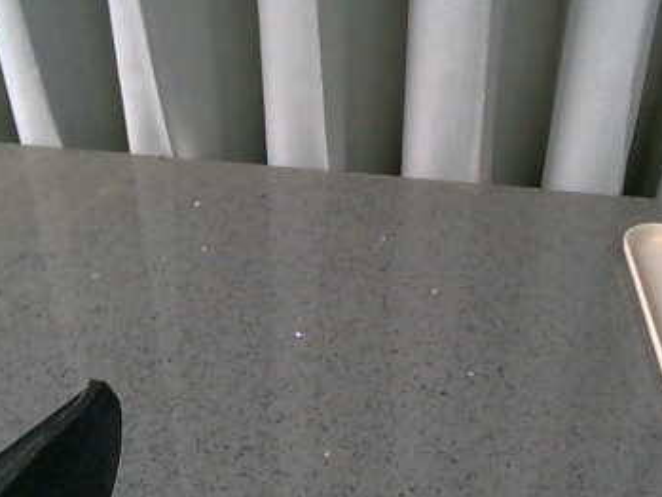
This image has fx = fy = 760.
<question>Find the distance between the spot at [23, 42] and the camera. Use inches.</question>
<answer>26.8 inches.</answer>
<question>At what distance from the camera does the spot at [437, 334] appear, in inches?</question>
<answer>19.6 inches.</answer>
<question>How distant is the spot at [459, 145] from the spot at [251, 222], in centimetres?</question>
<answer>19.8 centimetres.</answer>
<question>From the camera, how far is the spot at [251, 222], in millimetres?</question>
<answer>627 millimetres.</answer>
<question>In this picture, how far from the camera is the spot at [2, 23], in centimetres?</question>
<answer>67.5 centimetres.</answer>
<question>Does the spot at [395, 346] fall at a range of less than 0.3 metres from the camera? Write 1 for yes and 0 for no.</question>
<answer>0</answer>
